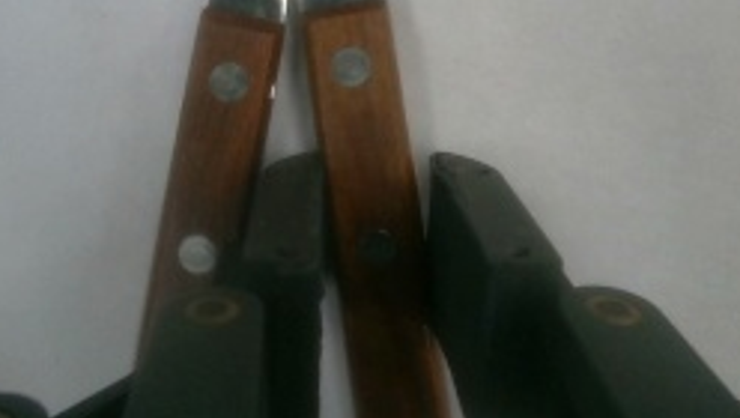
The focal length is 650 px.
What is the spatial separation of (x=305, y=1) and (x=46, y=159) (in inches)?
2.07

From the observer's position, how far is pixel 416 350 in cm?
9.0

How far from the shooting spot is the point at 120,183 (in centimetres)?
10.7

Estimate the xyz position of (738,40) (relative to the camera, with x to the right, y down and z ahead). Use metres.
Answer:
(0.063, -0.029, 0.115)

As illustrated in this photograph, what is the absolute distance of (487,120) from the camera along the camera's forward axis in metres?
0.112

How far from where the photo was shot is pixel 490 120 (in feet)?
0.368

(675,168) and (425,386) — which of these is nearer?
(425,386)

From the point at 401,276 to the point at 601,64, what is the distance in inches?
2.14

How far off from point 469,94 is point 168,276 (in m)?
0.058

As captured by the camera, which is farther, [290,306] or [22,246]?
[22,246]

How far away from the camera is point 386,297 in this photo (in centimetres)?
8.9

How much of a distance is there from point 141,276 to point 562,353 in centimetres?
7.2

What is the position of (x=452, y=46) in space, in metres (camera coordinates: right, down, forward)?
(0.014, -0.028, 0.109)

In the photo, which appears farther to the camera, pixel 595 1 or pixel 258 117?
pixel 595 1

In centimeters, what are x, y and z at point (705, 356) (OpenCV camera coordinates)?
(6.0, 2.6, 12.3)

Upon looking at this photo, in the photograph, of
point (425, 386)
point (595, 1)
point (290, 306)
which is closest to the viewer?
point (290, 306)

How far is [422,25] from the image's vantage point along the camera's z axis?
0.108 metres

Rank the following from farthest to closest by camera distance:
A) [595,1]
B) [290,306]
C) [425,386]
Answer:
1. [595,1]
2. [425,386]
3. [290,306]

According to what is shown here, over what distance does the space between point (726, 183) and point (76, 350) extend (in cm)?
11.7

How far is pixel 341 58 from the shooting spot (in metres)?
0.085

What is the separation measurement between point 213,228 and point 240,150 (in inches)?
0.44

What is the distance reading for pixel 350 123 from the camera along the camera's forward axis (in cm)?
8.5

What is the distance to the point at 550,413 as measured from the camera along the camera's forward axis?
2.77 inches
